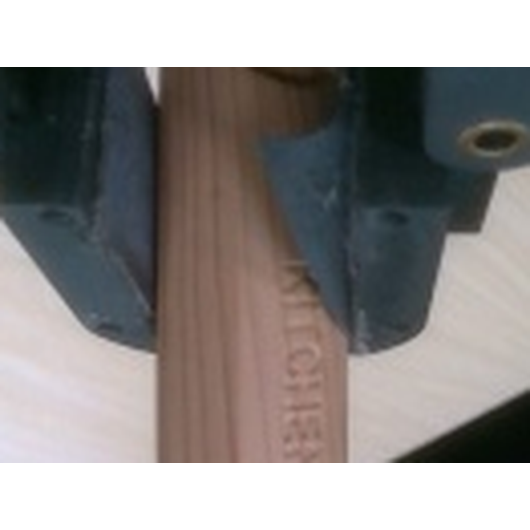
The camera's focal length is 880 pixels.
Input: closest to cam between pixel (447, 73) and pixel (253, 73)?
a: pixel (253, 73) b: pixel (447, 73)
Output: b: pixel (447, 73)
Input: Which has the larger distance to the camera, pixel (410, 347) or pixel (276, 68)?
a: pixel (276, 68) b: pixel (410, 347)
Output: b: pixel (410, 347)
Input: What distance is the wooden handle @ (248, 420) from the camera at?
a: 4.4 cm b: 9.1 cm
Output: b: 9.1 cm
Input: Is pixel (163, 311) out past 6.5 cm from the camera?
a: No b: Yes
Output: b: Yes
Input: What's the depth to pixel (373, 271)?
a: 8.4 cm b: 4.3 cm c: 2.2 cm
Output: a: 8.4 cm
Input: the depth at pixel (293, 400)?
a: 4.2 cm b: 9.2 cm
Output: b: 9.2 cm
